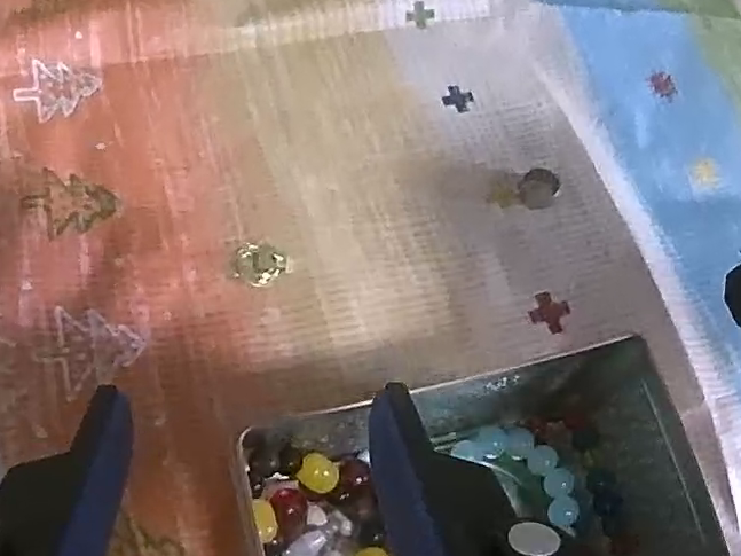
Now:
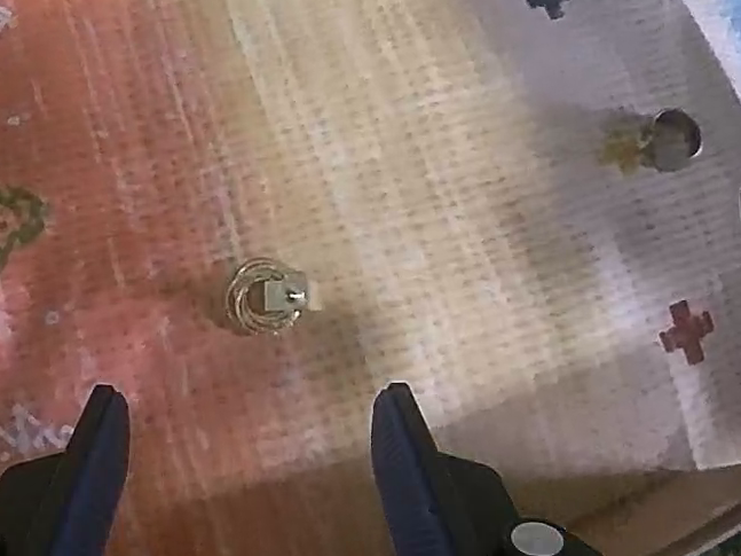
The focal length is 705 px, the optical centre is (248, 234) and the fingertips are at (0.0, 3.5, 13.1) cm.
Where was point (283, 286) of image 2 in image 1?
[269, 258]
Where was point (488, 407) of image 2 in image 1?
[402, 342]
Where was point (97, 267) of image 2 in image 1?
[150, 237]
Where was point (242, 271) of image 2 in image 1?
[243, 248]
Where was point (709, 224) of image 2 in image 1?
[566, 243]
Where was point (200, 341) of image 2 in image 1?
[214, 286]
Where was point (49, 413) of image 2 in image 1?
[111, 315]
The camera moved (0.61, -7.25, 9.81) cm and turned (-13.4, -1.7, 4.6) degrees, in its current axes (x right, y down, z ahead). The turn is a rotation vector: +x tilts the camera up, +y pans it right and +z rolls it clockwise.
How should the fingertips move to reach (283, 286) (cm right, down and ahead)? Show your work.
Match in image 1: (269, 258)
Lens distortion: small
Corrected for the turn = (269, 258) rotated by (13.4, 1.7, -4.6) degrees = (286, 89)
Shift in y = 89 - 286 = -197 px
Pixels from centre = 89 - 234 = -145 px
Depth = (focal length * move down - pixels from centre * move ahead) / shift = (705 * (-7.25) - (-145) * 9.81) / (-197) = (-5111.25 - (-1422.45)) / (-197) = -3688.8 / (-197) = 18.7 cm
Right of the camera = (x - centre x) * depth / focal length = (283 - 248) * 18.7 / 705 = 0.9 cm
Down from the camera = (y - centre y) * depth / focal length = (286 - 234) * 18.7 / 705 = 1.4 cm
From the fingertips = (right, down, depth) - fingertips = (0.9, 1.4, 18.7) - (0.0, 3.5, 13.1) = (0.9, -2.1, 5.6) cm
Is that point where the fingertips would close? no
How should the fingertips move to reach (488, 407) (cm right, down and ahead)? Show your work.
Match in image 1: (402, 342)
Lens distortion: large, but it mostly cancels out here
Corrected for the turn = (402, 342) rotated by (13.4, 1.7, -4.6) degrees = (425, 163)
Shift in y = 163 - 407 = -244 px
Pixels from centre = 163 - 234 = -71 px
Depth = (focal length * move down - pixels from centre * move ahead) / shift = (705 * (-7.25) - (-71) * 9.81) / (-244) = (-5111.25 - (-696.51)) / (-244) = -4414.74 / (-244) = 18.1 cm
Right of the camera ~ 6.6 cm
Down from the camera ~ 4.7 cm
From the fingertips = (right, down, depth) - fingertips = (6.6, 4.7, 18.1) - (0.0, 3.5, 13.1) = (6.6, 1.2, 5.0) cm
Is that point where the fingertips would close? no
